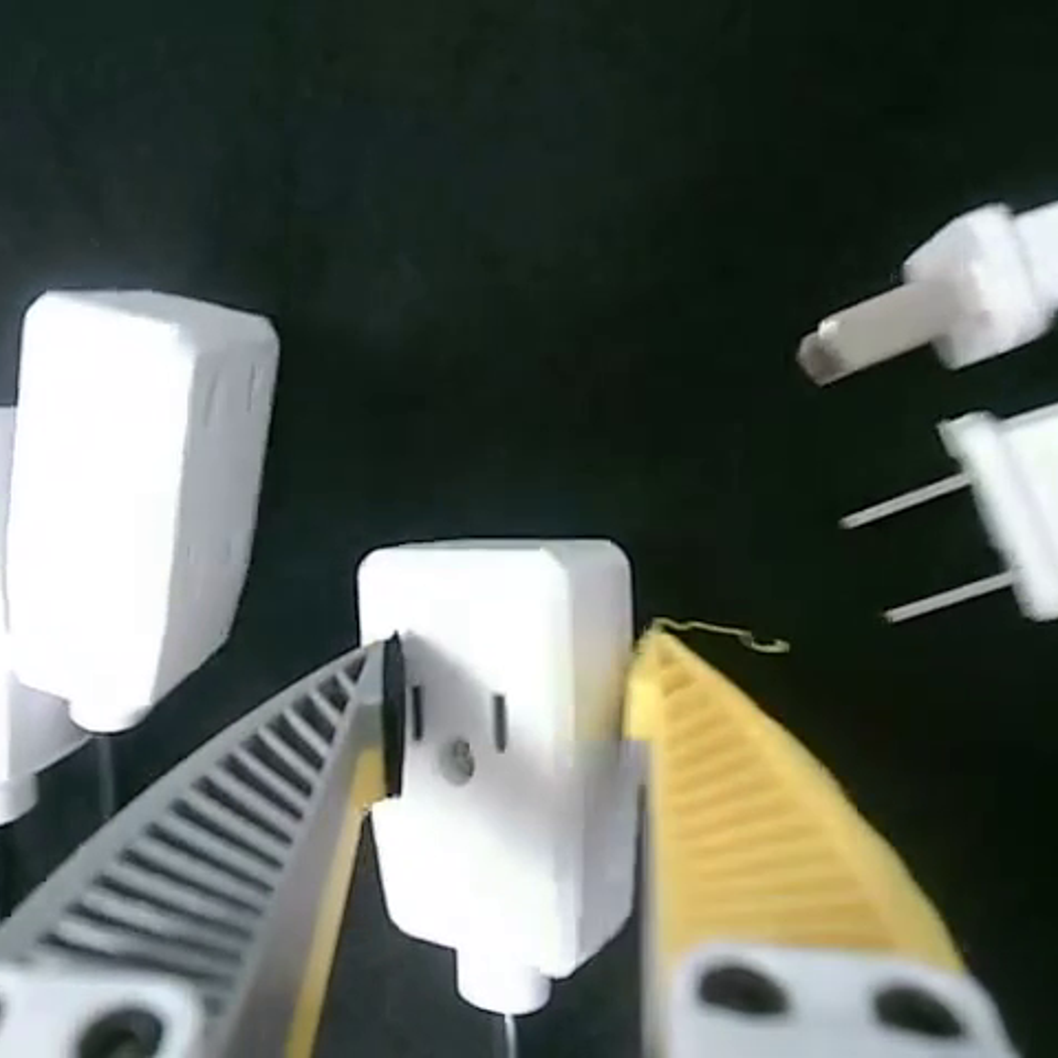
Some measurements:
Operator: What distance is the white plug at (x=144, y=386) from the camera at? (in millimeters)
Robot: 112
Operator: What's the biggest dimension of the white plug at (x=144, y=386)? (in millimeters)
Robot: 53
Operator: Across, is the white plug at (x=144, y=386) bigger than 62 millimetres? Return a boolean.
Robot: False
